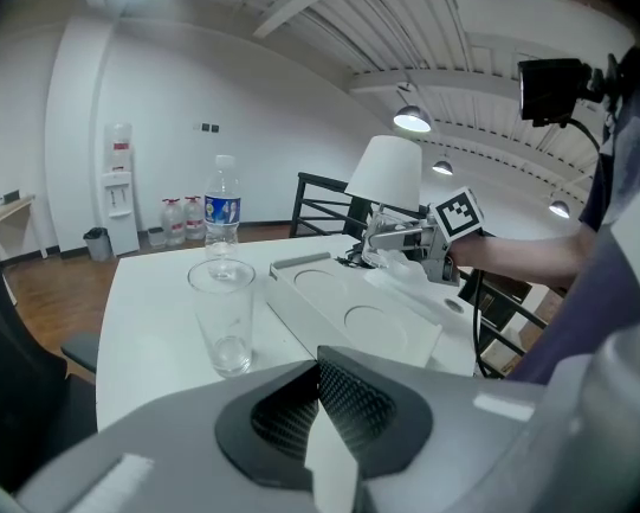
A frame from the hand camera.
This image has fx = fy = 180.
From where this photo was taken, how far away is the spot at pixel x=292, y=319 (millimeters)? around 245 millimeters
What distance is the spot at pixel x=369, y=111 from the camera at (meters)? around 2.791 meters
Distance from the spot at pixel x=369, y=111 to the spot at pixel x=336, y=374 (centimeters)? around 398.7 centimeters
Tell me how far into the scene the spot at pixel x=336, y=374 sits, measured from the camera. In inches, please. around 3.3 inches
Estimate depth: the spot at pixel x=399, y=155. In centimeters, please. around 38.5 centimeters
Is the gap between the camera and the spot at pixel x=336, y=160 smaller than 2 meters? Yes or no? no
